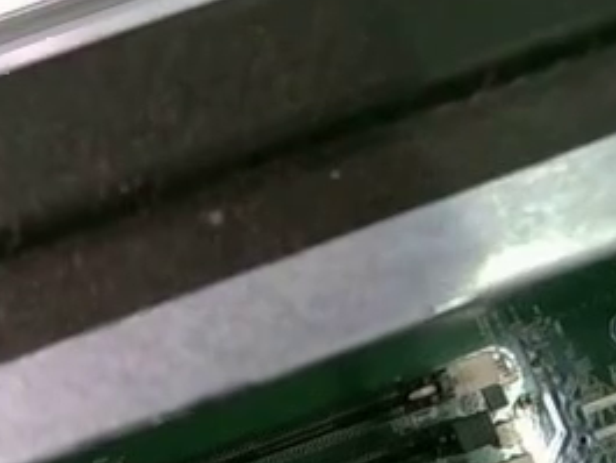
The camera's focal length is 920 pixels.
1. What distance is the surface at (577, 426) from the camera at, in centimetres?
19.7 cm
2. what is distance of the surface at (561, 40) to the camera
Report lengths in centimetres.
4.8 cm
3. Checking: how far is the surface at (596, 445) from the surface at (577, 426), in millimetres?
5 mm
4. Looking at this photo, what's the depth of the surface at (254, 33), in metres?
0.046 m
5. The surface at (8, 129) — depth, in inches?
1.7 in
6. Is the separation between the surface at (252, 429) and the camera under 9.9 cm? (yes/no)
no
